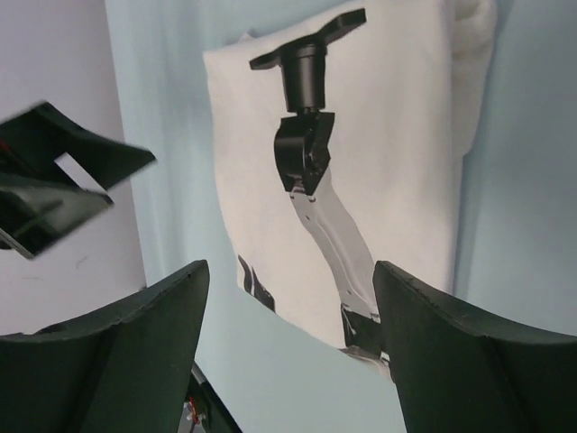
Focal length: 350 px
Q1. how far is the point at (117, 338) from the point at (483, 200) in real life
Tell me briefly.
A1. Estimated: 18.5 centimetres.

Q2. Which one is less deep in the scene, the point at (117, 338) or the point at (432, 166)? Tell me briefly.
A2. The point at (117, 338).

Q3. Could you work out the distance between the point at (348, 288) and the point at (125, 382)? Tell me briefly.
A3. That's roughly 18.9 centimetres.

Q4. Along the viewing direction, how far away is the point at (105, 255)? Tell me briefly.
A4. Its depth is about 83.0 centimetres.

Q5. The point at (380, 161) vs the point at (348, 288): is the first one nearer the camera?
A5. Yes

Q6. Estimate how far the point at (105, 255) lies from the point at (380, 161) in the physical scene. Tell me briefly.
A6. Estimated: 80.4 centimetres.

